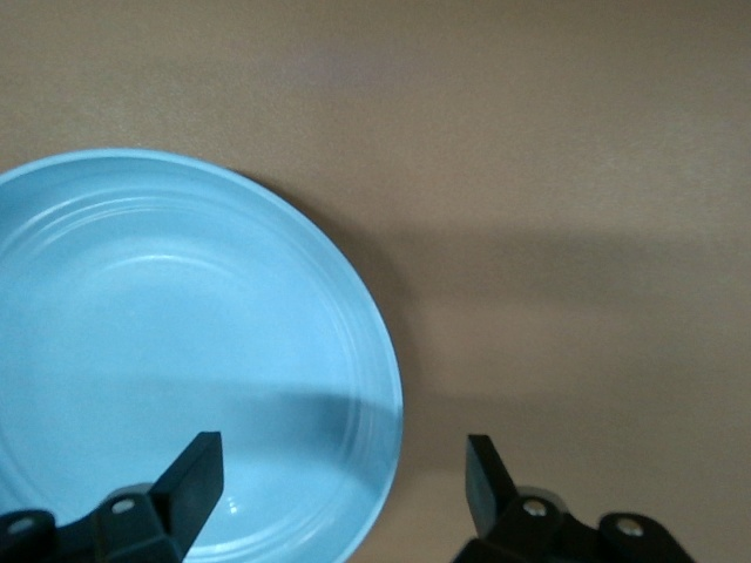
**Determine whether the blue plate at (176, 305) is positioned to the right of the gripper in the frame.**
No.

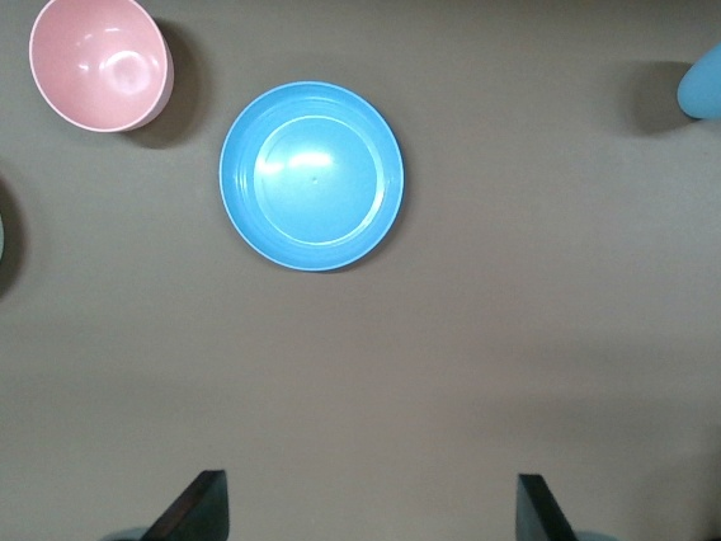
**Determine whether the blue plate at (311, 164) is positioned to the right of the gripper in the frame.**
No.

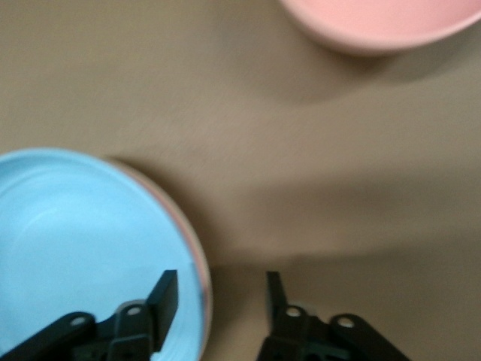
**Determine whether the blue plate at (89, 242) is positioned to the right of the gripper in the frame.**
No.

